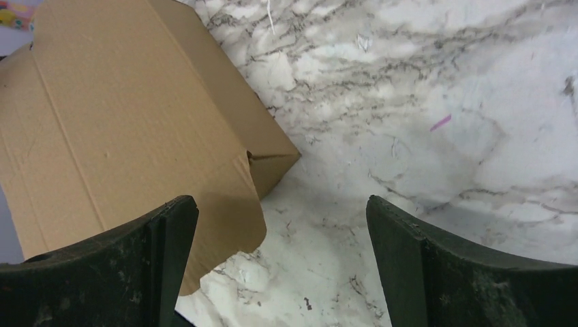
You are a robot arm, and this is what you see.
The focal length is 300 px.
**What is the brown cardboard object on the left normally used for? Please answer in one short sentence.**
It is normally used for storing or transporting items.

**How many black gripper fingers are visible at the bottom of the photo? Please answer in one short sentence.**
There are two black gripper fingers visible.

**So how far is the box @ 123,116 from the surface at 469,142?**
20.2 centimeters

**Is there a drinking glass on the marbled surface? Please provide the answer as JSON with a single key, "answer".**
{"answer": "no"}

